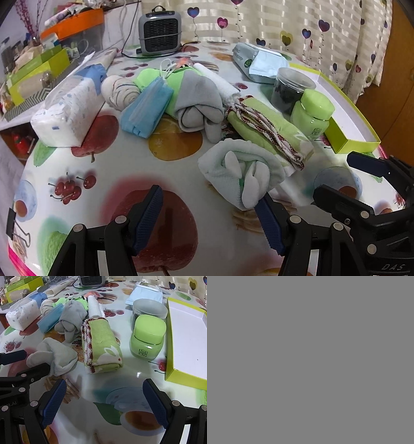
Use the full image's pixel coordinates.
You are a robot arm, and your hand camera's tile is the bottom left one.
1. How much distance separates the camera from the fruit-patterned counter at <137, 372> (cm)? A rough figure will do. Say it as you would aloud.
seventeen centimetres
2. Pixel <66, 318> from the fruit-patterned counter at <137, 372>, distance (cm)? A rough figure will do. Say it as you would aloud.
seventeen centimetres
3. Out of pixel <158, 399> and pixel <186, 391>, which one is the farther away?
pixel <186, 391>
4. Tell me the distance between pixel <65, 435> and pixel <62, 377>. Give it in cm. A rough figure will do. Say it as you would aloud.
nine centimetres
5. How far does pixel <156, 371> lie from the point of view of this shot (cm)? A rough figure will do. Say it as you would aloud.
seventeen centimetres
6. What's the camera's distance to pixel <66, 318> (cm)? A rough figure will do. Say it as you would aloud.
twenty centimetres
